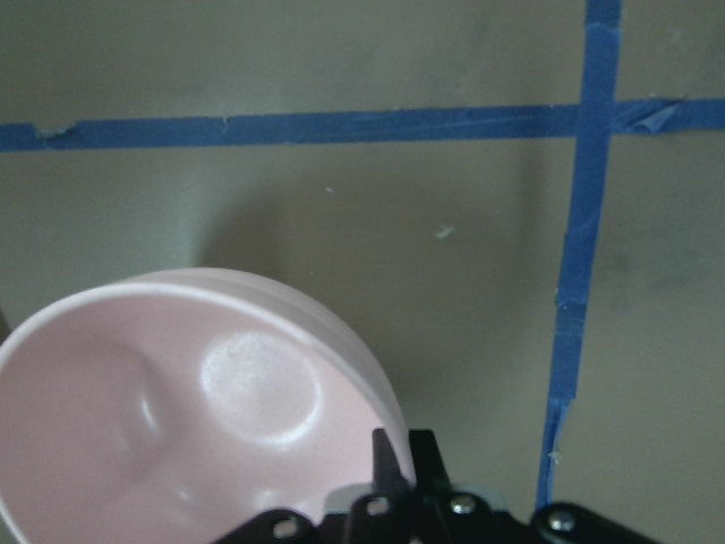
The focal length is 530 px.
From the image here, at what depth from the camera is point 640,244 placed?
0.171 meters

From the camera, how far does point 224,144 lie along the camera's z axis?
177mm

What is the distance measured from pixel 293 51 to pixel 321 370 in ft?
0.341

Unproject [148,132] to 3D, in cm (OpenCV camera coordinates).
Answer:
(-7.3, -4.8, 17.9)

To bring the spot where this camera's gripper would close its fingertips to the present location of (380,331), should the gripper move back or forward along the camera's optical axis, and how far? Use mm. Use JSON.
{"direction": "forward", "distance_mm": 34}

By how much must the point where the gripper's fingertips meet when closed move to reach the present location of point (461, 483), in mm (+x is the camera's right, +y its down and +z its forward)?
(27, 27, 53)

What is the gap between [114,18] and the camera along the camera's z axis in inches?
6.60

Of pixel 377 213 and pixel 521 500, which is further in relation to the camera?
pixel 521 500

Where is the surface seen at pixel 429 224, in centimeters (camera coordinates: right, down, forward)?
(2.2, -1.7, 17.8)

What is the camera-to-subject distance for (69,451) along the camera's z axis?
162mm

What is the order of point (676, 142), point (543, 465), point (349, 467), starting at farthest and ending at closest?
point (543, 465)
point (349, 467)
point (676, 142)

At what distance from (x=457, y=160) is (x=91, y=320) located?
0.392 feet

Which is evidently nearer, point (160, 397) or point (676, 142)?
point (676, 142)

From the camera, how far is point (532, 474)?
20.9cm

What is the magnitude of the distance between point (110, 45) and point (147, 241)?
0.219 feet

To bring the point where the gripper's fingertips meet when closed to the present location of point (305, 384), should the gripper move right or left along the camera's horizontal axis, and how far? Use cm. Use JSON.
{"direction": "left", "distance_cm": 3.3}

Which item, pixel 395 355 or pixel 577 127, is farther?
pixel 395 355

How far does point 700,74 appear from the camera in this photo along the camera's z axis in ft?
0.496

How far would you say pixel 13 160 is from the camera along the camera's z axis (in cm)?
19.0

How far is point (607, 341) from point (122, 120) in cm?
18.4

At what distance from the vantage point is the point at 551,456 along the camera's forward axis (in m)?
0.204

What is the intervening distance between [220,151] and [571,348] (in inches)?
5.53

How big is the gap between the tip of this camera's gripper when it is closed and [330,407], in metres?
0.035

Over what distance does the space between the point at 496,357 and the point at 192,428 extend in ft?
0.373

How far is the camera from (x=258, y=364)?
18.4 cm

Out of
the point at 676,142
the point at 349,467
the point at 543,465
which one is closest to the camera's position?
the point at 676,142

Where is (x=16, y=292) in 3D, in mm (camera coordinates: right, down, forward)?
(-140, 8, 211)
